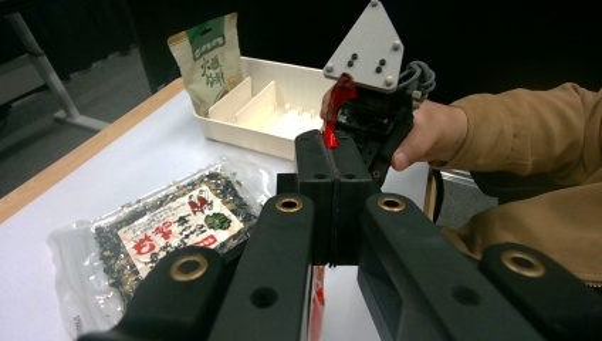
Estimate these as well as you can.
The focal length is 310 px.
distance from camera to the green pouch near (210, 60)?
0.492m.
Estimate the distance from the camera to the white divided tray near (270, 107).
About 0.555m.
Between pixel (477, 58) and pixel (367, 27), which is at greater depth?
Pixel (477, 58).
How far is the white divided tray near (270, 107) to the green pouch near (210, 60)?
It comes to 0.126m.
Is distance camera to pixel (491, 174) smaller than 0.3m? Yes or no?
No
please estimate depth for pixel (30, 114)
It's about 1.816m away.
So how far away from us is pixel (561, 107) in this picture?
It's about 0.342m away.
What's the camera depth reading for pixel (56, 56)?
2.042m from the camera.
